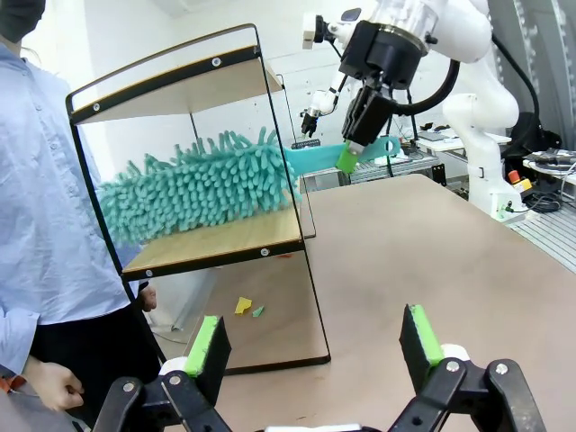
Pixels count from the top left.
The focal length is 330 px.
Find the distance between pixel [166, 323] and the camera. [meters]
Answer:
2.086 m
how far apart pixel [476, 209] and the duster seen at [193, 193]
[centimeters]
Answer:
61.7 cm
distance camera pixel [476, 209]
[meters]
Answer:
0.667 m
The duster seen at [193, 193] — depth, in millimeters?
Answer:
384 mm
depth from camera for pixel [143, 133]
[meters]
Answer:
2.191 m
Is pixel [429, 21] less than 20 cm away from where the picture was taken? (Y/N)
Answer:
N
